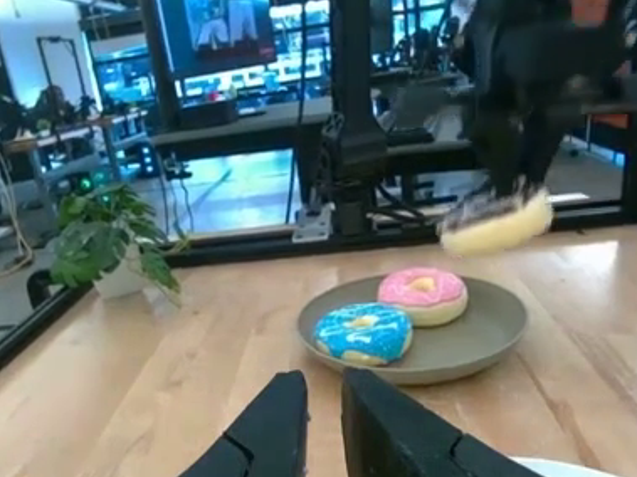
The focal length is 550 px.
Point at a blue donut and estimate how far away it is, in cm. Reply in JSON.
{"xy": [363, 331], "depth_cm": 44.5}
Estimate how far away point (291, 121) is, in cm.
118.0
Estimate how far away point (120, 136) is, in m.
4.179
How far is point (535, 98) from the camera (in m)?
0.362
